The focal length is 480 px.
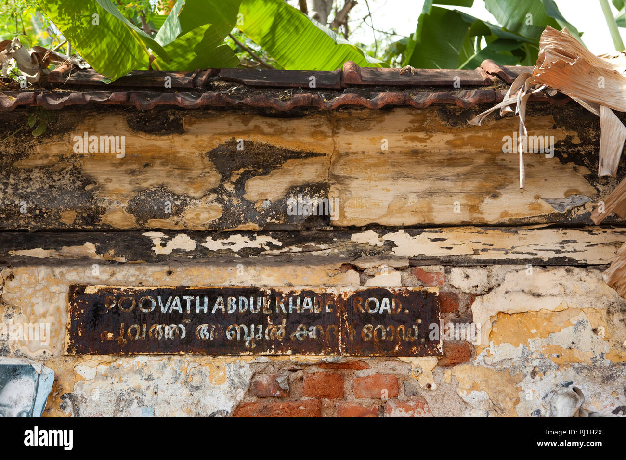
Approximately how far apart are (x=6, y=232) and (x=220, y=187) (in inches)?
44.6

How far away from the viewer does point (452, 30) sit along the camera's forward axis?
4.13 m

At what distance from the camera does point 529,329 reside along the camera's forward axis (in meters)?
2.41

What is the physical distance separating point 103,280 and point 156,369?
53 cm

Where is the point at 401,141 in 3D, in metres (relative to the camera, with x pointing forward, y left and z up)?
(2.50, -0.46, 0.46)

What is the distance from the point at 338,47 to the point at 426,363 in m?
1.99

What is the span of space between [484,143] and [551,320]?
959mm

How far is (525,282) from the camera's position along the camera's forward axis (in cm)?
246

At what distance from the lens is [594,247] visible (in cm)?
247

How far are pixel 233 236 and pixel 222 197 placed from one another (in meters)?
0.22

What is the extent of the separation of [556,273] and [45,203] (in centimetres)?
267

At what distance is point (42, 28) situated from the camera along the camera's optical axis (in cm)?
540

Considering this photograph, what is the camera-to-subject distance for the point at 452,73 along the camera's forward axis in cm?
247

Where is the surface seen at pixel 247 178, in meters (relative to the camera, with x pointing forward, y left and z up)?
(2.52, 0.35, 0.27)

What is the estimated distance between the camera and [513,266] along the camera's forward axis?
247 centimetres

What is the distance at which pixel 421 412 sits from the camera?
2.34m

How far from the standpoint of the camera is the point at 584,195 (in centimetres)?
250
